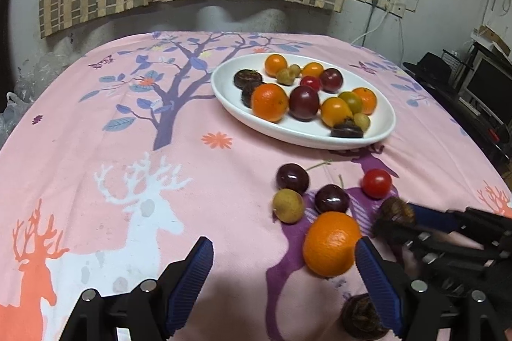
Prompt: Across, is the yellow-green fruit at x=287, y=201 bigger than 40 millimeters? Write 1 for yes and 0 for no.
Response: 0

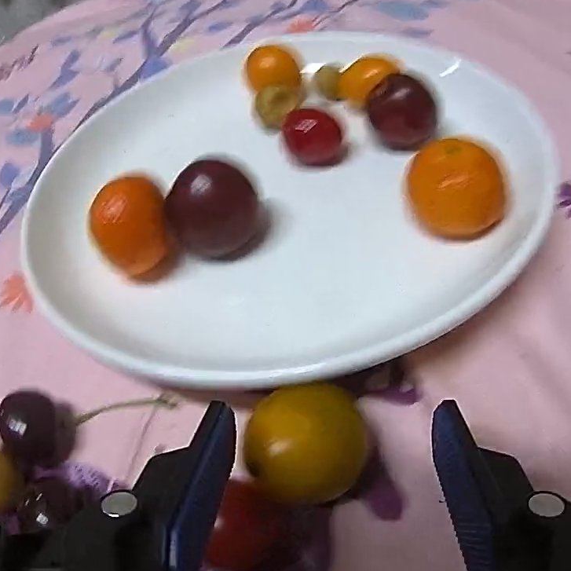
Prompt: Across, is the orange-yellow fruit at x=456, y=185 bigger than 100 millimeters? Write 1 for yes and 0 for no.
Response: 0

